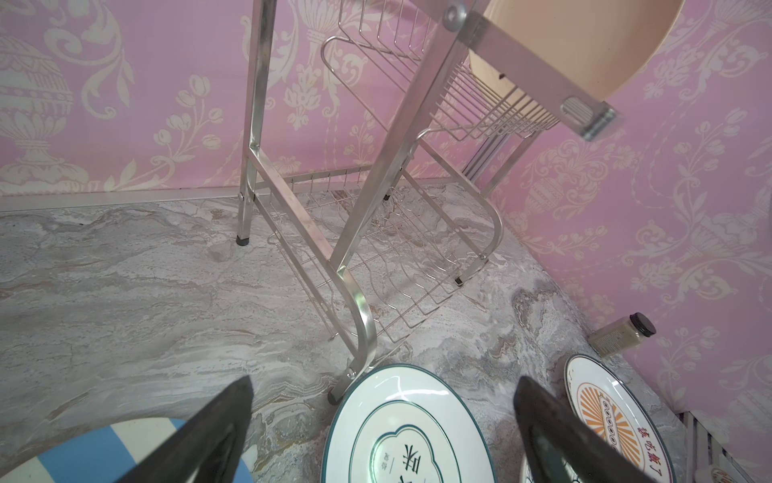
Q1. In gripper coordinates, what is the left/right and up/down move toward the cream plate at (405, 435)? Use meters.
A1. right by 0.029m, down by 0.245m

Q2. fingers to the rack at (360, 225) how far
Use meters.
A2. 0.116m

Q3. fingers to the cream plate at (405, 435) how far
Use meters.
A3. 0.276m

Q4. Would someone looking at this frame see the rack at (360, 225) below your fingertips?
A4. no

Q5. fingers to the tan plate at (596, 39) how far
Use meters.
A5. 0.360m

